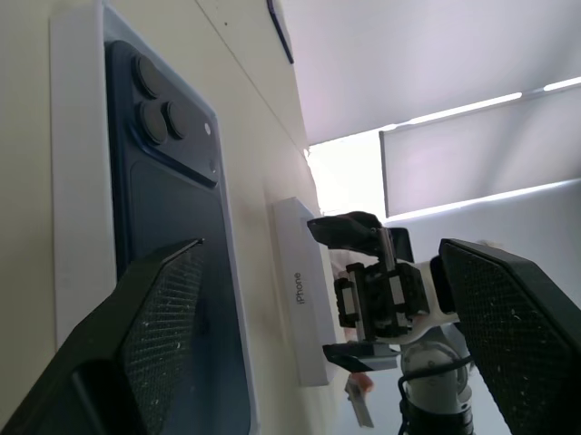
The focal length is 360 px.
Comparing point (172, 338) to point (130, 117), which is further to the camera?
point (130, 117)

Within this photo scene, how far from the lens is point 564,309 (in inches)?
2.47

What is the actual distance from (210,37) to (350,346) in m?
0.277

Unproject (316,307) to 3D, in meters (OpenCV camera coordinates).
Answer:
(0.026, 0.089, 0.364)

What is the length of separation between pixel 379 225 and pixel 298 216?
14.3cm

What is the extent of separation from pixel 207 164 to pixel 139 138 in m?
0.057

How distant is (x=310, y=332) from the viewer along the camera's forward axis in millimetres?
357

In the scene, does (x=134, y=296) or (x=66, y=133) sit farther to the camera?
(x=66, y=133)

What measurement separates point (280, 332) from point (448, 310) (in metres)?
0.148

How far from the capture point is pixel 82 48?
12.1 centimetres

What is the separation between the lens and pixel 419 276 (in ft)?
0.832

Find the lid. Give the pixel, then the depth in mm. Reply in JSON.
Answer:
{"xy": [304, 290], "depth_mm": 367}

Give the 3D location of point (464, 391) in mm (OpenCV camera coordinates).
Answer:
(158, 157, 323)

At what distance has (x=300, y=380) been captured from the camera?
1.146ft

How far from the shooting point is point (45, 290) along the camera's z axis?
0.104 m

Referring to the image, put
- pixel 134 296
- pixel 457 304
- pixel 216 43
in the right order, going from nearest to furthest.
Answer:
pixel 134 296
pixel 457 304
pixel 216 43

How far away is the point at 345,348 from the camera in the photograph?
0.240 meters

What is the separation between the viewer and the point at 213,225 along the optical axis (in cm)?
17.4
